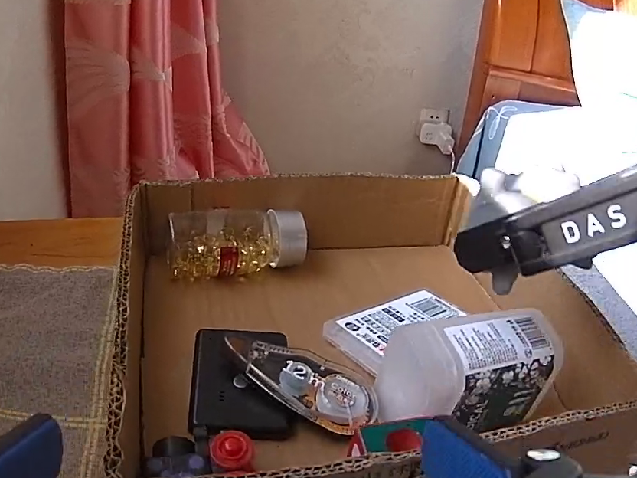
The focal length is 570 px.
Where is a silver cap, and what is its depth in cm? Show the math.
Position in the image: (291, 238)
Endpoints: (286, 211), (291, 266)
Apparent size = √((291 − 286)² + (266 − 211)²) = 55 px
Real size ≈ 3.7 cm
Depth = focal length × real size ÷ apparent size = 570 × 3.7 ÷ 55 = 38.3 cm
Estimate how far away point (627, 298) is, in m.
0.775
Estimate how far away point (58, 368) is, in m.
0.324
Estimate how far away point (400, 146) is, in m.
1.512
